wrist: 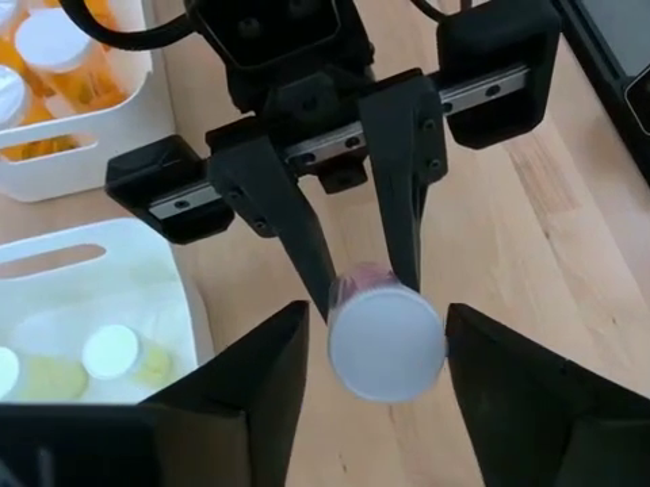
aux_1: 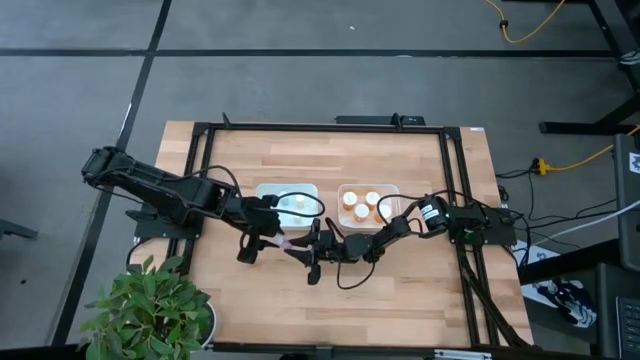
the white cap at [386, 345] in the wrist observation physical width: 3 centimetres
